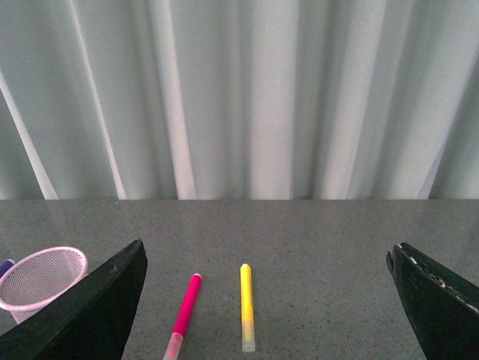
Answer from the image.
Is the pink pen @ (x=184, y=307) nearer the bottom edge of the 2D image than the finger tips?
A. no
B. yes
B
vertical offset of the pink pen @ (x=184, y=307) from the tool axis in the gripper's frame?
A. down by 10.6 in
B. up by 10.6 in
A
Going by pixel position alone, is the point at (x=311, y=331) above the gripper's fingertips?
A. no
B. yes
A
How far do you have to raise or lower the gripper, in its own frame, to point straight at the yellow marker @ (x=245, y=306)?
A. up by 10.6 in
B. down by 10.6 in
B
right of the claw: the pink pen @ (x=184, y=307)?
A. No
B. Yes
A
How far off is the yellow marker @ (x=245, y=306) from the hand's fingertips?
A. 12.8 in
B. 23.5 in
A
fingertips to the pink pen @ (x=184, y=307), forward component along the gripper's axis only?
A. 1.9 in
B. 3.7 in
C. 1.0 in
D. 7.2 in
D
